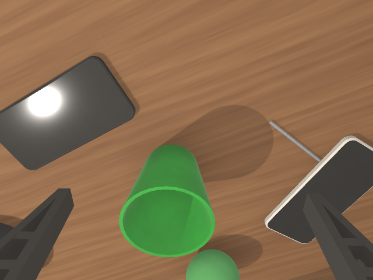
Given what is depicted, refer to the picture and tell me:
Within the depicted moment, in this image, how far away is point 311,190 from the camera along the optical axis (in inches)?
12.74

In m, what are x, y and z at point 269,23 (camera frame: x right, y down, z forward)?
(0.072, -0.099, 0.247)

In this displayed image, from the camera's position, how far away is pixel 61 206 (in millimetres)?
97

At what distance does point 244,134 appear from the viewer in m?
0.30

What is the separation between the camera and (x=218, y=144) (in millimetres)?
305

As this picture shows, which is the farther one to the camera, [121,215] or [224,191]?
[224,191]

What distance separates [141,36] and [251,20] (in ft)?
0.31

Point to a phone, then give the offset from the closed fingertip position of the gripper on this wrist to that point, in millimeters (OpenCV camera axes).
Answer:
[64,114], offset (-118, -46, 173)

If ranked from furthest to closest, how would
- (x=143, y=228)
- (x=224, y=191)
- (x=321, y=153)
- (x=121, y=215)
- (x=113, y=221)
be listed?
(x=113, y=221)
(x=224, y=191)
(x=321, y=153)
(x=143, y=228)
(x=121, y=215)

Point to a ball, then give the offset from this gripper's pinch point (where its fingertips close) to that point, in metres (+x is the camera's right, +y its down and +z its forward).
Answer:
(212, 266), offset (0.030, 0.126, 0.229)

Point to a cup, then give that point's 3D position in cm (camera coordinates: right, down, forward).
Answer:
(168, 210), at (-1.9, 7.3, 30.0)

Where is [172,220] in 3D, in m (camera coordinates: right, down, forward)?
(-0.014, 0.081, 0.291)

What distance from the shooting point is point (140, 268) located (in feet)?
1.31

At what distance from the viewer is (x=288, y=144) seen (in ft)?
1.00

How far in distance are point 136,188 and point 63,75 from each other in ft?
0.40

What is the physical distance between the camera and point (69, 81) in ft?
0.86

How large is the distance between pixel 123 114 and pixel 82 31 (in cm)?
8.1

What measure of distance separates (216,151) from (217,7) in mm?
141

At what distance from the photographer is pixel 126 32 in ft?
0.82

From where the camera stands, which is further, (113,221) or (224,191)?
(113,221)
